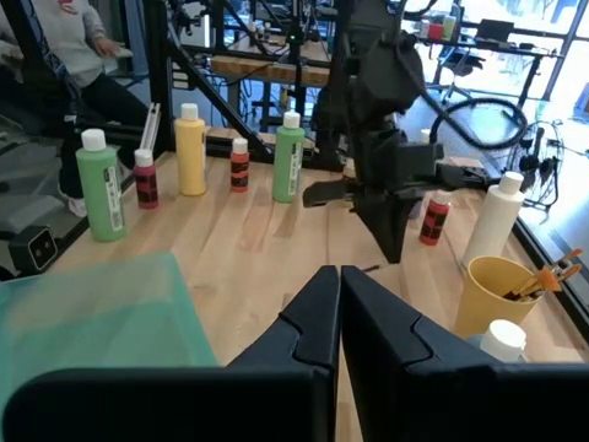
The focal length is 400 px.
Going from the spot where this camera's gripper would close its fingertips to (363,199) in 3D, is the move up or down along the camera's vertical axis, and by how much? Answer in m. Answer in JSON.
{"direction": "up", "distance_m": 0.042}

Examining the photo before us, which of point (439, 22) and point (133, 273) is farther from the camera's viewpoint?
point (439, 22)

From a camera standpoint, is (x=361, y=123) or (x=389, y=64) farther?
(x=361, y=123)

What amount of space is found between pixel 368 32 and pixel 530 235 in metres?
0.493

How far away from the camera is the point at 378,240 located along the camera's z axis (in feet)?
1.486

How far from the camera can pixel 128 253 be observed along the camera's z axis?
23.07 inches

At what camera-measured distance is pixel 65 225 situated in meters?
0.632

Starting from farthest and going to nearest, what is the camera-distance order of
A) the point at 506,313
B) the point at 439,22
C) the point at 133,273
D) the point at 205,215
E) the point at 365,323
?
the point at 439,22
the point at 205,215
the point at 133,273
the point at 506,313
the point at 365,323

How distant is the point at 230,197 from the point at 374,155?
1.257 feet

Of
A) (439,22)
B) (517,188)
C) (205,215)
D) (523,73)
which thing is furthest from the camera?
(523,73)

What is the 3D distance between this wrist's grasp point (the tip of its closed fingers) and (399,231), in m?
0.350

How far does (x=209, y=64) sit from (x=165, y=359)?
5.468 feet

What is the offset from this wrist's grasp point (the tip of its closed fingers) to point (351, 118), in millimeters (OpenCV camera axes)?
(51, -134, 342)

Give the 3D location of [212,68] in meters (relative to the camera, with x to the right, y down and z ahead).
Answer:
(-0.370, -0.697, 1.828)

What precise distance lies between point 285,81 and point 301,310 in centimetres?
181.2

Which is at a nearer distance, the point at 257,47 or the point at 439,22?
the point at 257,47

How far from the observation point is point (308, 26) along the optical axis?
178.5 cm

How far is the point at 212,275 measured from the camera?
559 millimetres

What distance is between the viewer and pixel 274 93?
3156 mm

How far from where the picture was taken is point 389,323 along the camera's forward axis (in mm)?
71

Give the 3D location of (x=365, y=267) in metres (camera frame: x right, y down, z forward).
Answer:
(0.108, 0.070, 0.604)

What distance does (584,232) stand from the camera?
239.7cm

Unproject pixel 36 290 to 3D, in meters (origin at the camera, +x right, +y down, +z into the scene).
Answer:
(-0.283, 0.076, 0.446)

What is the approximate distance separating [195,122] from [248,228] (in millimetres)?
200

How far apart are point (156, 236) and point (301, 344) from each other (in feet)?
1.976

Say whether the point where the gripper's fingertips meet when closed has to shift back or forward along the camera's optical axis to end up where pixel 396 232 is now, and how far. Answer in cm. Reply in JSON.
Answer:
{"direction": "forward", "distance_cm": 33.4}

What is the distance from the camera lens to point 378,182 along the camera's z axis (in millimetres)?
430
